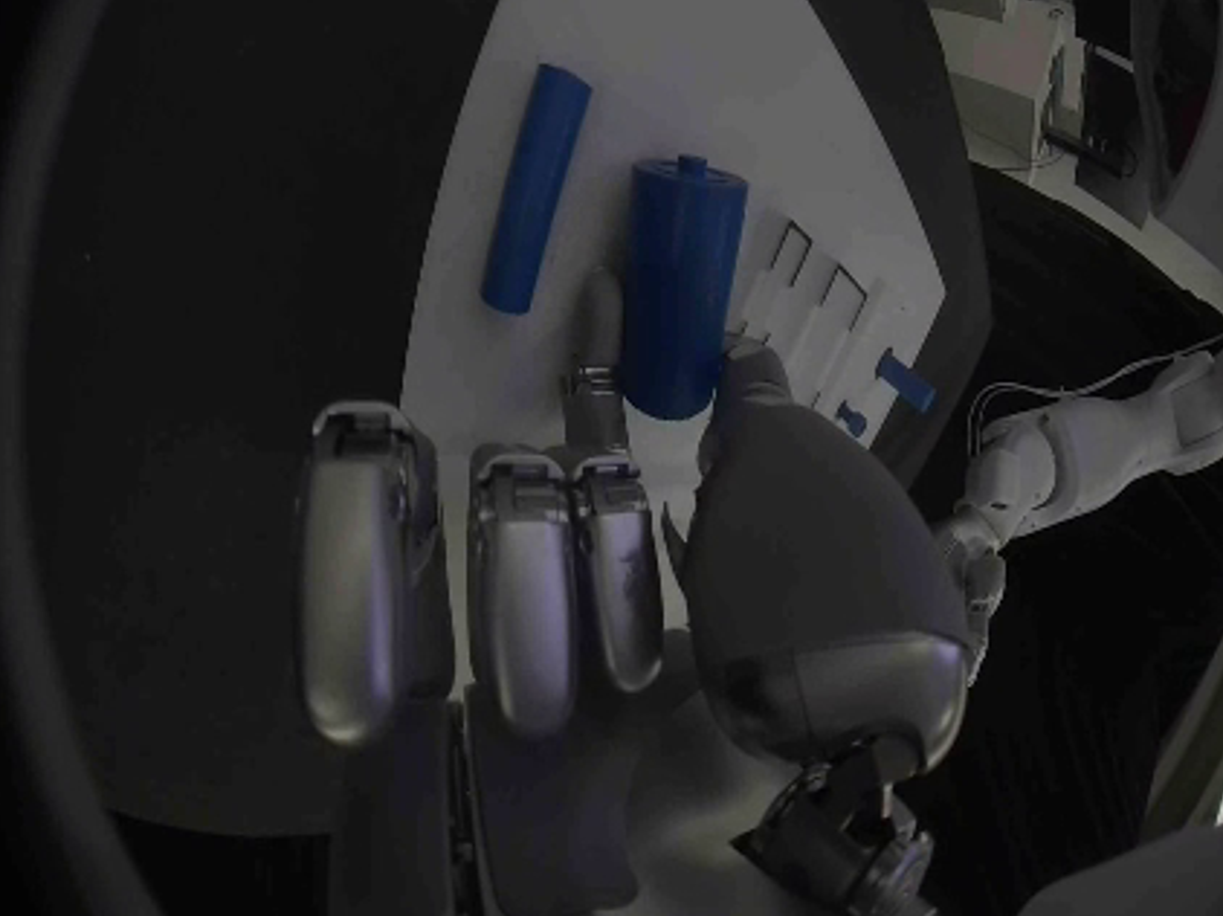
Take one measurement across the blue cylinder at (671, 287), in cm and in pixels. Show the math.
Actual size ~ 2.9 cm
Edges: (626, 285), (727, 291)
Size in the image = sqrt((727 - 626)**2 + (291 - 285)**2) = 101 px
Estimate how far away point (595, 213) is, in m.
0.112
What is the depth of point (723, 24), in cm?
10.5
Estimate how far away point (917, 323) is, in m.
0.293
